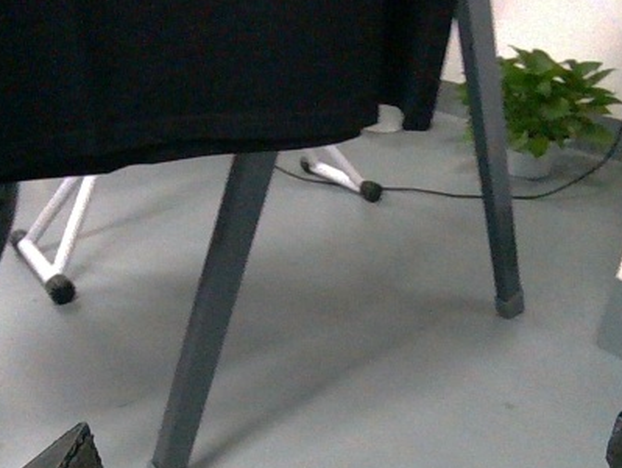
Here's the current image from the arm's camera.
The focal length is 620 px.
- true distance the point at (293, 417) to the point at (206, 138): 20.5 inches
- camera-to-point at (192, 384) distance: 26.0 inches
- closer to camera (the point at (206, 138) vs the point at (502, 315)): the point at (206, 138)
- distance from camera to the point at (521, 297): 42.5 inches
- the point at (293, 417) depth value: 33.2 inches
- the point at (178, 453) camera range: 27.5 inches
